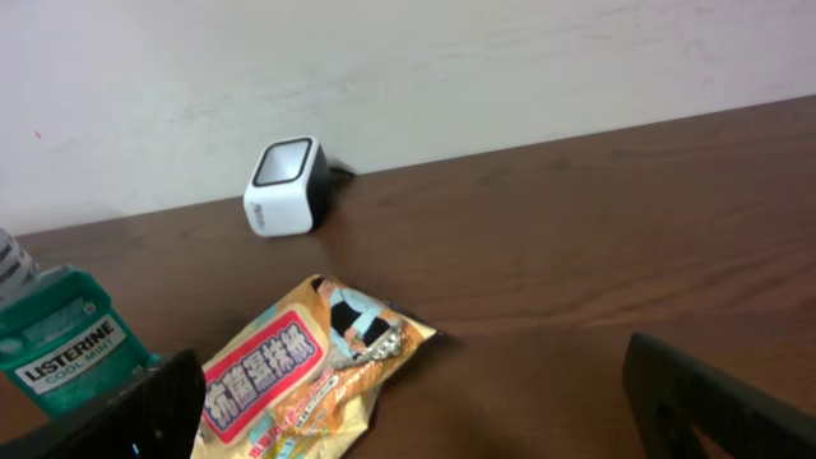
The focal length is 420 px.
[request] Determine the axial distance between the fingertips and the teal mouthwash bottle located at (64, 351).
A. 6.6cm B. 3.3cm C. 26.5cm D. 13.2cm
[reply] D
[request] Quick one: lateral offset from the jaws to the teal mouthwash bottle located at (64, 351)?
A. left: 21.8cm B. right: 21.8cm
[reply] A
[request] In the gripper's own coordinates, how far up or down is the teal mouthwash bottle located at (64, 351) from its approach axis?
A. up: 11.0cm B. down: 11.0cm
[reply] B
